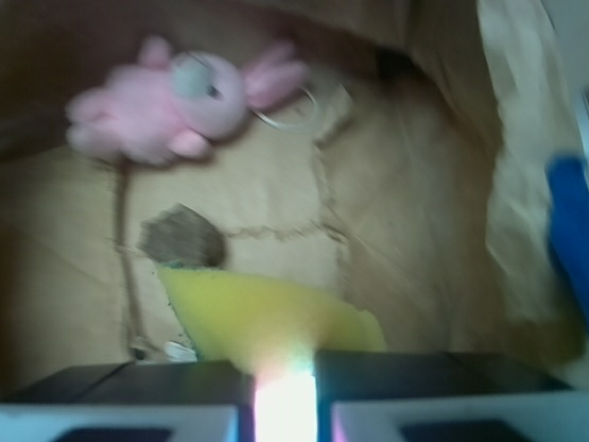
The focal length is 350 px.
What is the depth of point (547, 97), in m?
0.07
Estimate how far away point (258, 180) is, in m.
0.18
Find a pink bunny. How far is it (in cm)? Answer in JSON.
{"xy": [157, 111], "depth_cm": 15.2}
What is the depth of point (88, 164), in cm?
17.1
